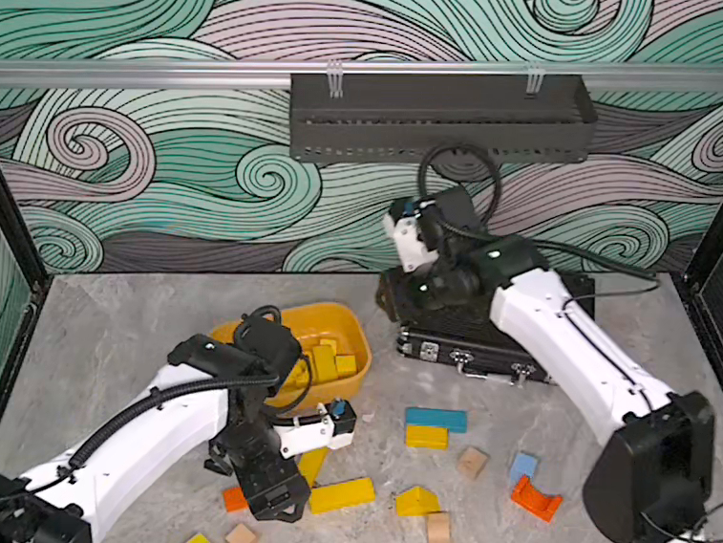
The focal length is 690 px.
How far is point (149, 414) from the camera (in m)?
0.553
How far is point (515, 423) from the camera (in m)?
1.045
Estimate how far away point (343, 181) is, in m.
1.132
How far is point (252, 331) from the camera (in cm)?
71.9
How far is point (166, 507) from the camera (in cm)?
95.5
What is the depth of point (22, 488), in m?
0.475
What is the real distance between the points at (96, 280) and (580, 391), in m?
0.908
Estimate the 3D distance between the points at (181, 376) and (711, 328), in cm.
101.8
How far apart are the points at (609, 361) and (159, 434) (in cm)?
38.5
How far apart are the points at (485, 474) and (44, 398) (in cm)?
67.0
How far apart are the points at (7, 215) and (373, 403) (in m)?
0.677
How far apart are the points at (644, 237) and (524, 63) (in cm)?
43.4
